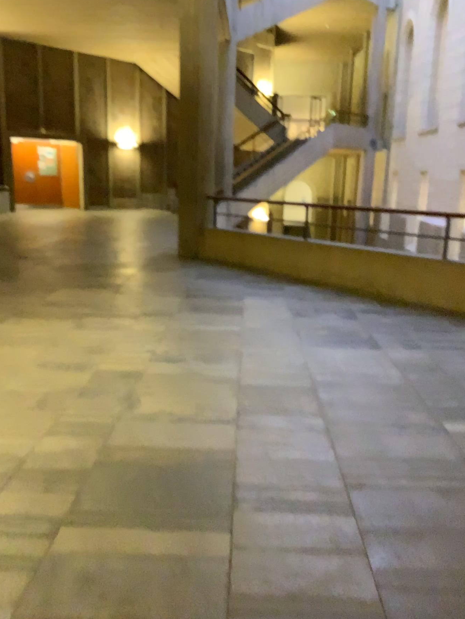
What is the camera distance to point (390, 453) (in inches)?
102

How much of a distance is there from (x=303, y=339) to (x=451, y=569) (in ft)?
8.50

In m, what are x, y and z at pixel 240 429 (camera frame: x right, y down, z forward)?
(0.04, 0.59, 2.79)

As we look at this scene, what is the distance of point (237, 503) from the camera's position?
2160 mm

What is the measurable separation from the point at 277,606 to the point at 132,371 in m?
2.07

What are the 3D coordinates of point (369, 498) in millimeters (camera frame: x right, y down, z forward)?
(535, 735, 2227)

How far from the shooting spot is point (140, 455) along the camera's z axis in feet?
8.20

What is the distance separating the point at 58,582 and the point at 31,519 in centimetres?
37

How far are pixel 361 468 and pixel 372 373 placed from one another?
1.28 metres

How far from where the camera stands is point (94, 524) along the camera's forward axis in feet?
6.60

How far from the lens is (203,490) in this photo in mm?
2242

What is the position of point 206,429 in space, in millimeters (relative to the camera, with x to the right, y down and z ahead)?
(-129, 584, 2777)

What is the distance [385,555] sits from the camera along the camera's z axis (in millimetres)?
1887

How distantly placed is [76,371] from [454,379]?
238 cm

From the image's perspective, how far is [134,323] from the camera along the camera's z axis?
4.59 meters

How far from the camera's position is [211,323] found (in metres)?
4.68

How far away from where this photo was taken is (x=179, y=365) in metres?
3.65

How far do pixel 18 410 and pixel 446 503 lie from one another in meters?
2.08
